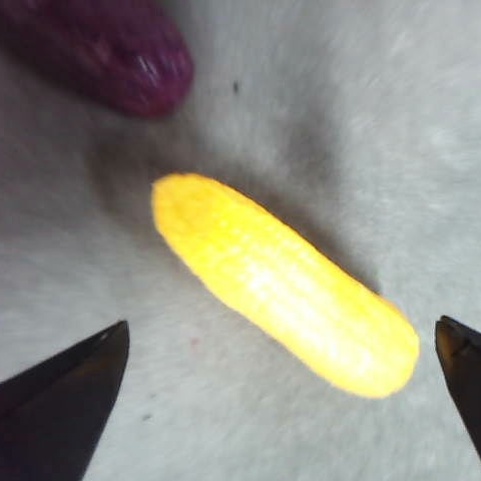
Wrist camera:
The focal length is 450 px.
is the sweet potato left of the jaws
Return a boolean.
True
In this image, is the corn less than 20 mm from the tips of the fingers? Return a boolean.
False
How far must the jaws travel forward to reach the level of the sweet potato? No need to be exact.
About 42 mm.
How far should the fingers shift up or down, in the wrist frame, to be in line with the sweet potato? No need to be exact.
Up 77 mm.
